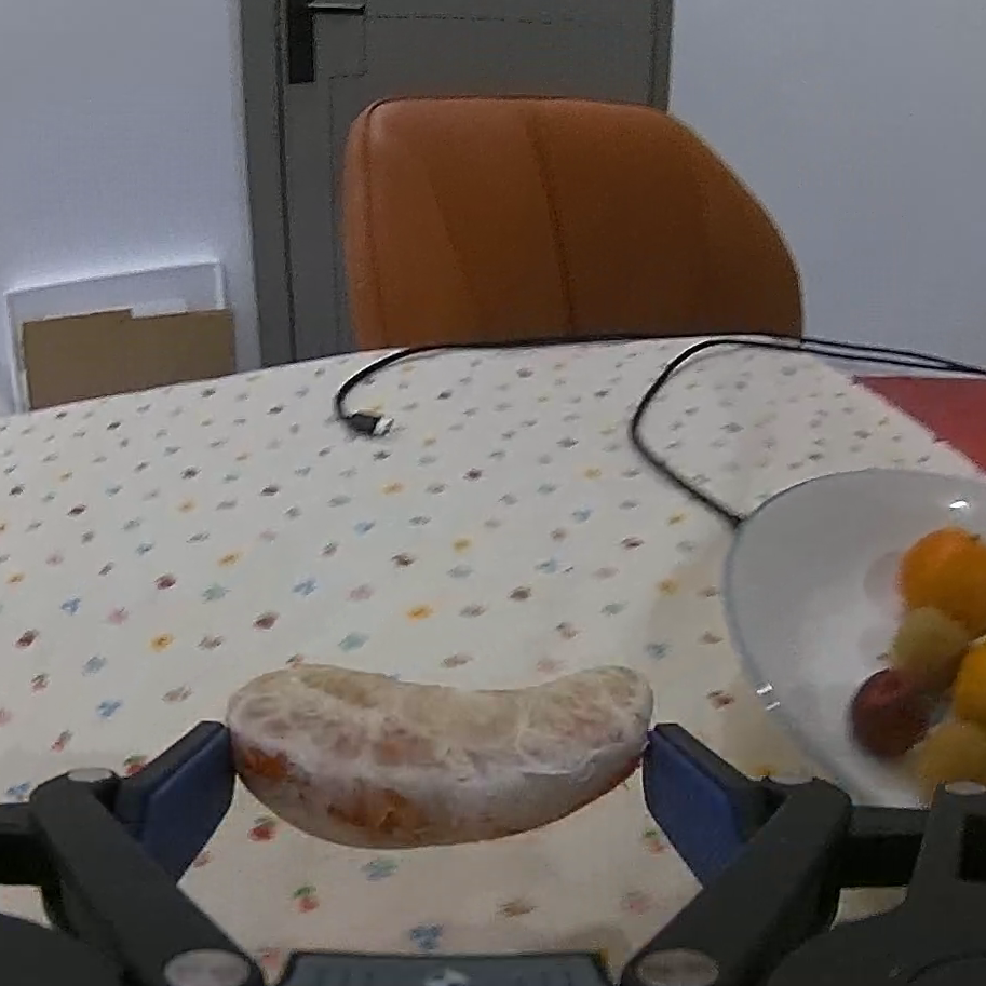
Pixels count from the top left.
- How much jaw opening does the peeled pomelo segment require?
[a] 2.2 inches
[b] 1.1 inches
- [b] 1.1 inches
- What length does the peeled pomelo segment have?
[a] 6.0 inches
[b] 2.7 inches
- [b] 2.7 inches
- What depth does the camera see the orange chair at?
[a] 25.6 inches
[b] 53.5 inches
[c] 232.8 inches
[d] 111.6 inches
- [a] 25.6 inches
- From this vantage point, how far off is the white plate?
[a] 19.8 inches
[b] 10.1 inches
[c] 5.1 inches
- [b] 10.1 inches
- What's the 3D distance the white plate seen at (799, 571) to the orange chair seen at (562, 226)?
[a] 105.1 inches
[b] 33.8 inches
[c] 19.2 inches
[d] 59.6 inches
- [c] 19.2 inches
